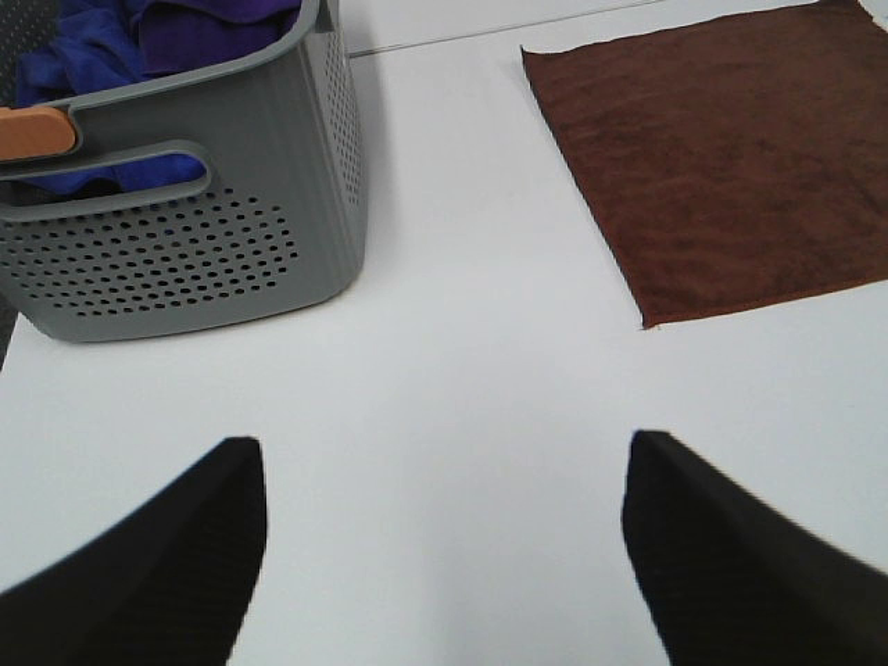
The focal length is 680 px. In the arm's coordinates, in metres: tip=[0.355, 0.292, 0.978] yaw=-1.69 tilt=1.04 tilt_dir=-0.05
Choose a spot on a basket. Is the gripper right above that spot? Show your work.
Basket: at (196, 250)
Going straight down, the gripper lands: below the picture
Error right in the picture ≈ -0.163 m
Error up in the picture ≈ 0.232 m
Picture right, in the arm's axes = (cos(yaw), sin(yaw)) = (cos(-1.69), sin(-1.69)) = (-0.119, -0.993)
Picture up, in the arm's axes = (-sin(yaw), cos(yaw)) = (0.993, -0.119)
Move = error right · picture right + error up · picture up = -0.163 · (-0.119, -0.993) + 0.232 · (0.993, -0.119) = (0.250, 0.134) m
Goal = tip + move = (0.355, 0.292) + (0.250, 0.134) = (0.605, 0.426) m
Length of the move = √(0.250² + 0.134²) = 0.284 m
Lined up (within 0.02 m)? 0.284 ≥ 0.02, so no
